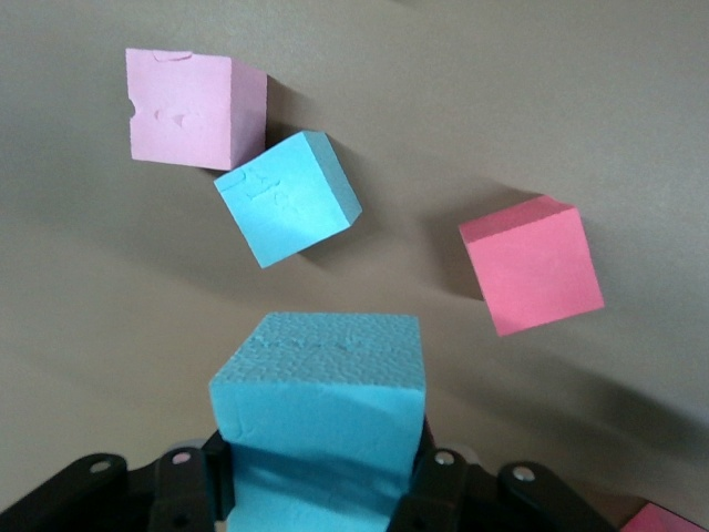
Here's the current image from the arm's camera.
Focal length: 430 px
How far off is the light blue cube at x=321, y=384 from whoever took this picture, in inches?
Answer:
about 4.5 inches
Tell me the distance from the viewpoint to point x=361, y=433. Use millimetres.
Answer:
about 117 millimetres
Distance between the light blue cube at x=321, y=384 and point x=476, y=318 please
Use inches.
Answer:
about 8.5 inches
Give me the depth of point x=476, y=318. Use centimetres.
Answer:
about 30.9 centimetres
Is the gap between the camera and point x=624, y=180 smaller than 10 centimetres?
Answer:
no
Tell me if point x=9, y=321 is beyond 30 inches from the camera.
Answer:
no
